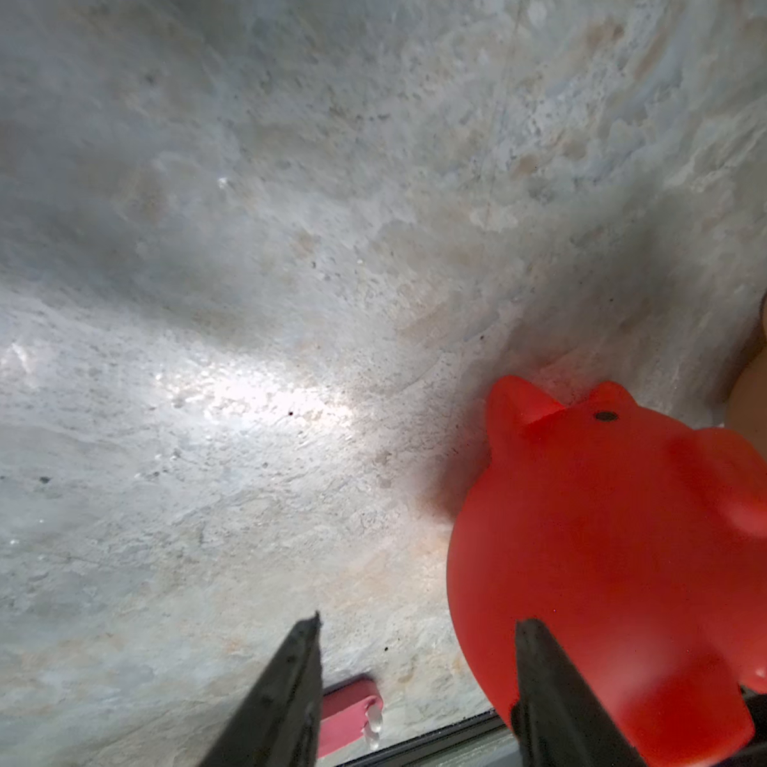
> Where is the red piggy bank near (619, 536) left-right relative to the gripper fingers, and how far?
Right by 5.5 cm.
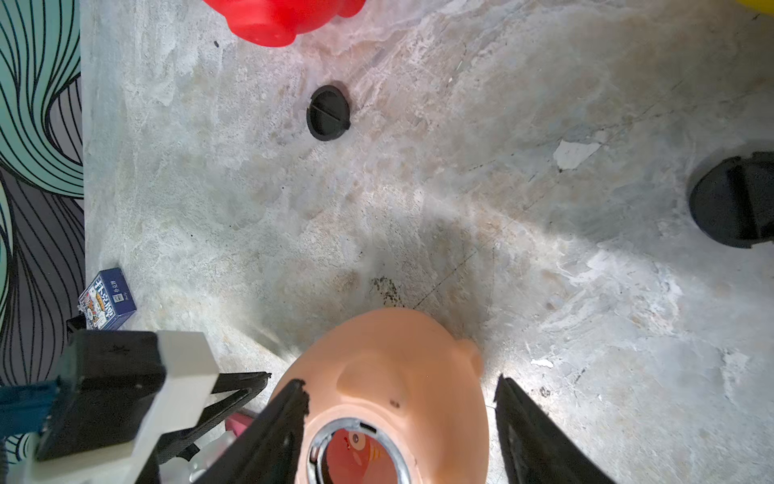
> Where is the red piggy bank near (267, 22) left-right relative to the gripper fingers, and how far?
Left by 6.8 cm.
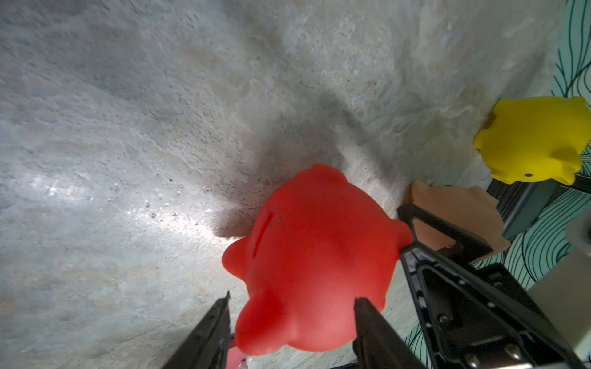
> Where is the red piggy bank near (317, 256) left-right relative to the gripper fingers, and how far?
Right by 1.5 cm.
